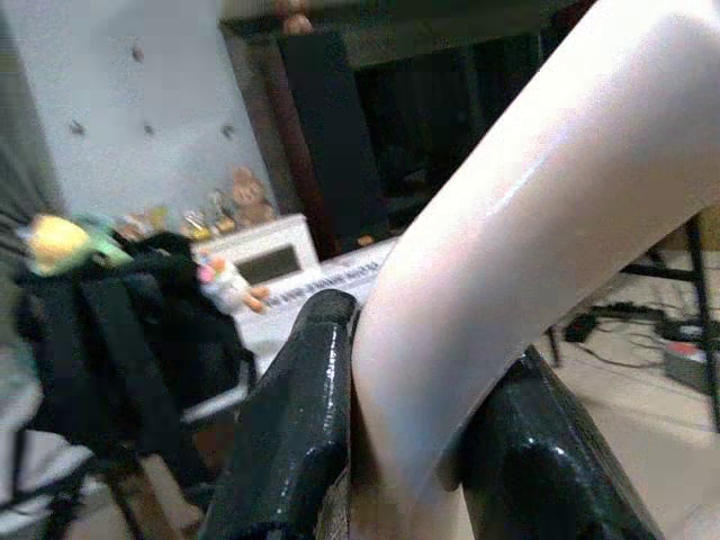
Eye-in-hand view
Input: Could you work out the distance between the spot at (433, 398) and the spot at (379, 371), in metres?
Output: 0.008 metres
Input: How far off is the spot at (491, 287) from whoever took this picture?
[a] 0.605 metres
[b] 0.279 metres
[c] 0.059 metres
[d] 0.128 metres
Output: [c]
Input: Does the gap between the lens and the spot at (433, 398) exceed 0.04 metres?
[a] Yes
[b] No
Output: [a]
Input: Using depth, how far is the spot at (480, 523) from the spot at (446, 358)?
[a] 0.012 metres
[b] 0.044 metres
[c] 0.023 metres
Output: [c]
